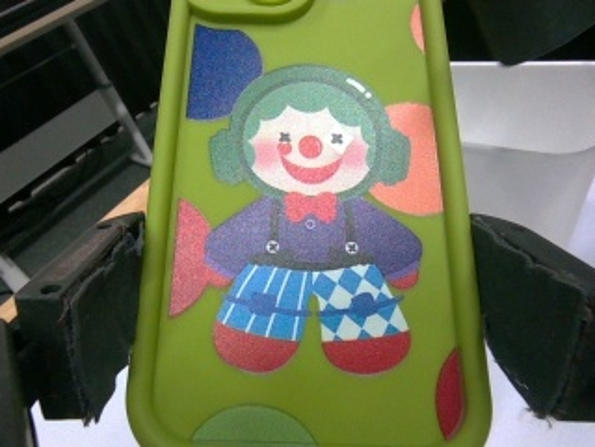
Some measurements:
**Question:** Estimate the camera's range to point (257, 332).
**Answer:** 7.8 centimeters

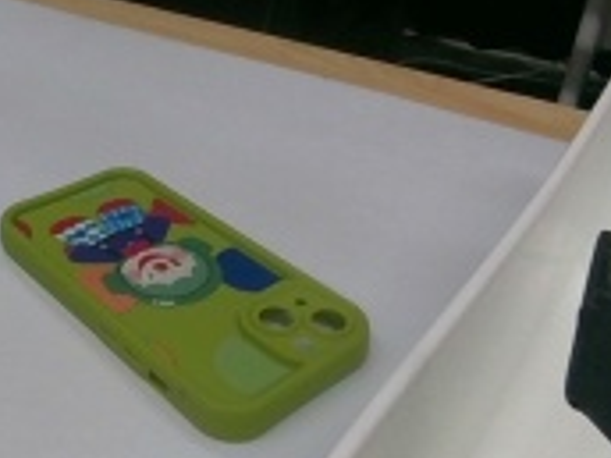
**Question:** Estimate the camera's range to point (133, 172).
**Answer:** 35.4 centimeters

